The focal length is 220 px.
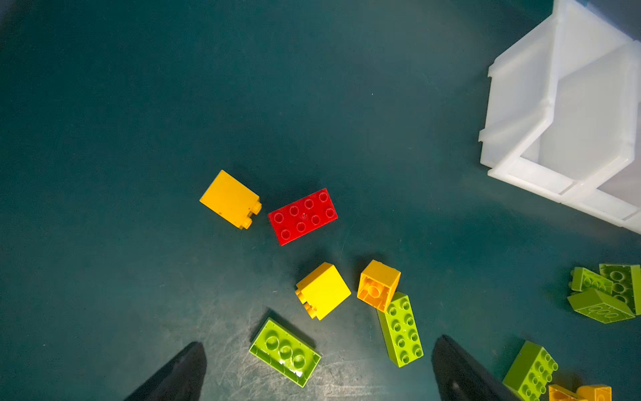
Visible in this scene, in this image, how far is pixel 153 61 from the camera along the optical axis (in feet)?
0.705

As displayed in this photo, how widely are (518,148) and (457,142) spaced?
0.212 ft

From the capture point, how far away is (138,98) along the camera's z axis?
210mm

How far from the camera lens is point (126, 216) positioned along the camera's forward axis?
0.659ft

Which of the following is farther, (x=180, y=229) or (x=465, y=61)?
(x=465, y=61)

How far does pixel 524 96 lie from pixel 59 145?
0.462m

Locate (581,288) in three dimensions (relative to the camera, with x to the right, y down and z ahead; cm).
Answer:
(36.0, 10.0, 30.4)

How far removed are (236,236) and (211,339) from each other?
0.301 ft

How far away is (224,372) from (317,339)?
3.64 inches

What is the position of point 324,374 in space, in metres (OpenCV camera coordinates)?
(0.007, 0.160, 0.233)

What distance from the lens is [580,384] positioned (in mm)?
314

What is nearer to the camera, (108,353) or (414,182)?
(108,353)

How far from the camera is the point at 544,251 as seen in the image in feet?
1.029

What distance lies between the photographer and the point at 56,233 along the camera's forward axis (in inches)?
7.43

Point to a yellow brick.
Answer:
(228, 199)

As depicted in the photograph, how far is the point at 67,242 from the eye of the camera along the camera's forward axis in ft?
0.624

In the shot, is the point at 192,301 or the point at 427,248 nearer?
the point at 192,301

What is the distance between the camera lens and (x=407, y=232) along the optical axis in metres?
0.265
